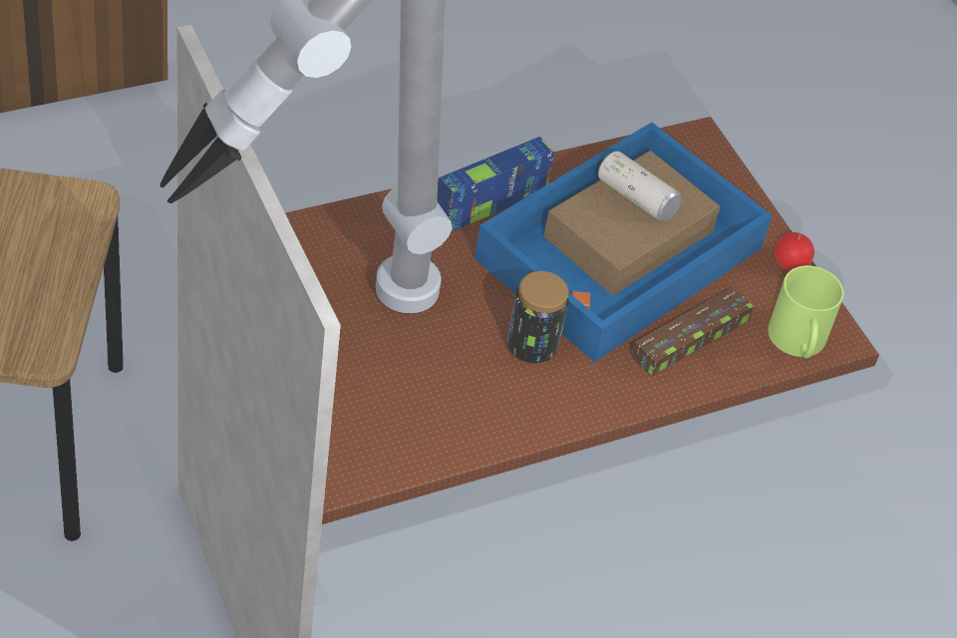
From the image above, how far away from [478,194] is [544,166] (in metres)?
0.13

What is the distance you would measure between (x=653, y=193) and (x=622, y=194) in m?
0.07

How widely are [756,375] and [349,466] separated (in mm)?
633

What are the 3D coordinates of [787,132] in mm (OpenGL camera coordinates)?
(675, 409, -4241)

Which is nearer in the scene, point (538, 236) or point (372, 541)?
point (538, 236)

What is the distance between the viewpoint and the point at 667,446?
3.62 metres

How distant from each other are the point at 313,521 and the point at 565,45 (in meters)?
2.00

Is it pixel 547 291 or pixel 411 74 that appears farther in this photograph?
pixel 547 291

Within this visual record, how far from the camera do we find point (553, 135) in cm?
414.9

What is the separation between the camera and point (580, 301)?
289.0cm

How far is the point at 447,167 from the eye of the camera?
404.6 centimetres

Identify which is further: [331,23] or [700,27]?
[700,27]

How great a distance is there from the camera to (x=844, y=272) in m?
3.98

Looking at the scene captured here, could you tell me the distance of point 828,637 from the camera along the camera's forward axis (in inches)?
133.30

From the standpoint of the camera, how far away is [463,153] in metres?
4.08

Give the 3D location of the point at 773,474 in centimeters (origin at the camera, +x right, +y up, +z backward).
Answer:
(54.9, -28.9, -361.1)

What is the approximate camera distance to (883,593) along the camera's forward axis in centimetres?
346.1
